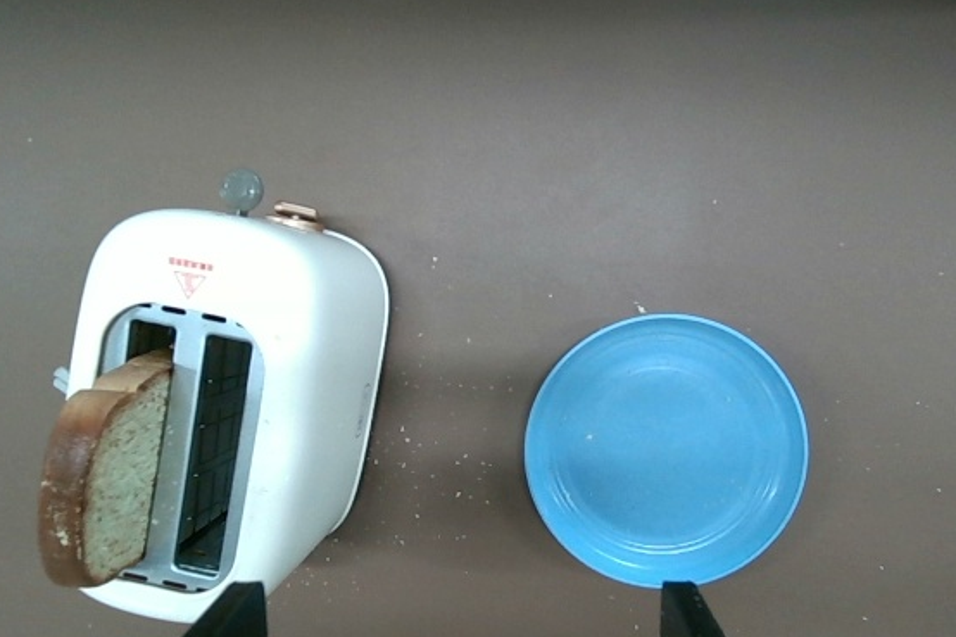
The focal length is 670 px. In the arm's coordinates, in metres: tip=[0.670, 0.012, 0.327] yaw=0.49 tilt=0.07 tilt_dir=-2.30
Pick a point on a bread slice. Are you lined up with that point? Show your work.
Bread slice: pixel (106, 439)
Where the gripper would land: (525, 375)
Offset right in the image ≈ -0.178 m
Offset up in the image ≈ 0.006 m (measured parallel to the ground, though from here the point appears below the landing spot)
Image right, in the arm's axes = (cos(yaw), sin(yaw)) = (cos(0.49), sin(0.49)) = (0.882, 0.471)
Image up, in the arm's axes = (-sin(yaw), cos(yaw)) = (-0.471, 0.882)
Move = offset right × image right + offset up × image up = -0.178 × (0.882, 0.471) + 0.006 × (-0.471, 0.882) = (-0.160, -0.079) m
New position = tip + move = (0.670, 0.012) + (-0.160, -0.079) = (0.510, -0.067) m
Distance to move = √((-0.160)² + (-0.079)²) = 0.178 m
Lined up (within 0.02 m)? 0.178 ≥ 0.02, so no
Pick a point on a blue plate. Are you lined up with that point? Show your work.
Blue plate: pixel (668, 437)
Where the gripper would land: (525, 375)
Offset right in the image ≈ 0.105 m
Offset up in the image ≈ -0.046 m
Image right, in the arm's axes = (cos(yaw), sin(yaw)) = (cos(0.49), sin(0.49)) = (0.882, 0.471)
Image up, in the arm's axes = (-sin(yaw), cos(yaw)) = (-0.471, 0.882)
Move = offset right × image right + offset up × image up = 0.105 × (0.882, 0.471) + (-0.046) × (-0.471, 0.882) = (0.114, 0.009) m
New position = tip + move = (0.670, 0.012) + (0.114, 0.009) = (0.784, 0.021) m
Distance to move = √(0.114² + 0.009²) = 0.114 m
Lined up (within 0.02 m)? 0.114 ≥ 0.02, so no
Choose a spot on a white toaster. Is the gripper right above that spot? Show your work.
White toaster: pixel (266, 308)
Where the gripper would land: (525, 375)
Offset right in the image ≈ -0.123 m
Offset up in the image ≈ 0.061 m
Image right, in the arm's axes = (cos(yaw), sin(yaw)) = (cos(0.49), sin(0.49)) = (0.882, 0.471)
Image up, in the arm's axes = (-sin(yaw), cos(yaw)) = (-0.471, 0.882)
Move = offset right × image right + offset up × image up = -0.123 × (0.882, 0.471) + 0.061 × (-0.471, 0.882) = (-0.137, -0.004) m
New position = tip + move = (0.670, 0.012) + (-0.137, -0.004) = (0.533, 0.008) m
Distance to move = √((-0.137)² + (-0.004)²) = 0.137 m
Lined up (within 0.02 m)? 0.137 ≥ 0.02, so no
